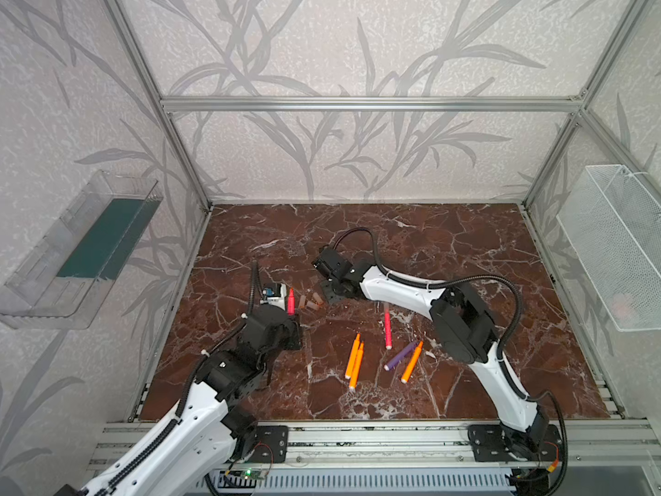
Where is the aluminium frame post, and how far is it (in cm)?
(154, 90), 91.5 cm
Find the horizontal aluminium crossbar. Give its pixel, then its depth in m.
(168, 104), 0.955 m
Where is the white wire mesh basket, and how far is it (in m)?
(639, 280), 0.784 m
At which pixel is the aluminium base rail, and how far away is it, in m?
(265, 445), 0.746 m
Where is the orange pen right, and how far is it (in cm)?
(408, 370), 85.1 cm
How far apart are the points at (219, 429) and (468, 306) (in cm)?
51.5
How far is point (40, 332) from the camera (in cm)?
62.6
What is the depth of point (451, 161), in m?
1.159
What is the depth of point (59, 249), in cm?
65.9
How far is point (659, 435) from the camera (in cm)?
76.2
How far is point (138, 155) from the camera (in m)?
0.904
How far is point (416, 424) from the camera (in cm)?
78.5
